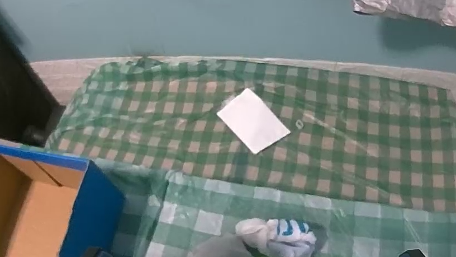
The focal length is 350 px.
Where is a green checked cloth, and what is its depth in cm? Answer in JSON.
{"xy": [367, 138], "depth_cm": 88.1}
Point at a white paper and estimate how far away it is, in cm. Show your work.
Pixel: (246, 115)
Opposite edges: (238, 137), (269, 108)
Apparent span = sqrt((269 - 238)**2 + (137 - 108)**2) = 42 px
Actual span ~ 11.9 cm
Depth = focal length * actual span / apparent span = 350 * 11.9 / 42 = 99.2 cm
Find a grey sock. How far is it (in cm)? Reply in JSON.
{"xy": [222, 254], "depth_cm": 39.1}
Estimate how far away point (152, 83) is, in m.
1.033
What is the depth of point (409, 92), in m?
0.908
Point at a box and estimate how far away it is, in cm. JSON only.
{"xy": [26, 211], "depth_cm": 47.7}
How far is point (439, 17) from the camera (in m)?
0.650
